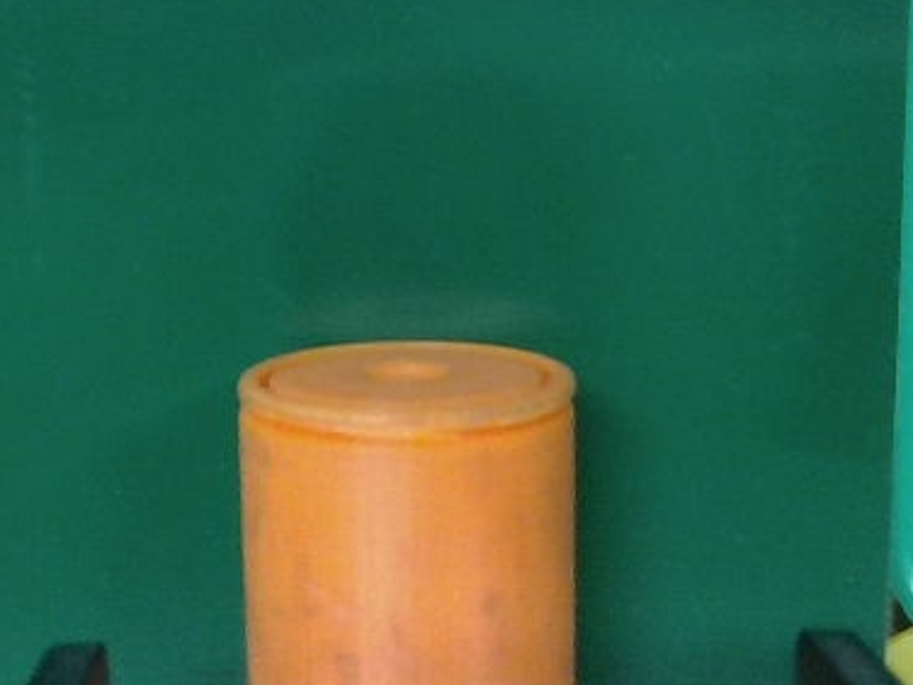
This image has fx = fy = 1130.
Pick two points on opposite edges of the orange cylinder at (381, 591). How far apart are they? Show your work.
Physical size ≈ 4.2 cm
Opposite edges: (246, 591), (571, 591)
Size in the image = 571 - 246 = 325 px
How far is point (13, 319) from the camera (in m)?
0.17
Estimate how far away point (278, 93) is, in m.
0.17
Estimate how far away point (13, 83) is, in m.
0.17
